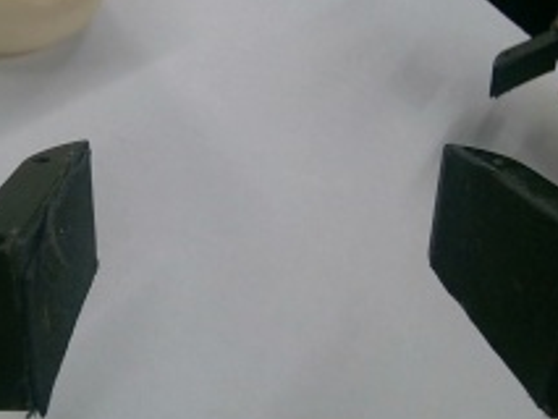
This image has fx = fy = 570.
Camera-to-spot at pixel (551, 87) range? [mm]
Its depth is about 464 mm.
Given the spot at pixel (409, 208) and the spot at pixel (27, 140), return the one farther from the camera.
The spot at pixel (409, 208), I'd say.
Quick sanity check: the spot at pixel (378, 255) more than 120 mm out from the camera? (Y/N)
Y
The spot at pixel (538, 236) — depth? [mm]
It's 85 mm away.
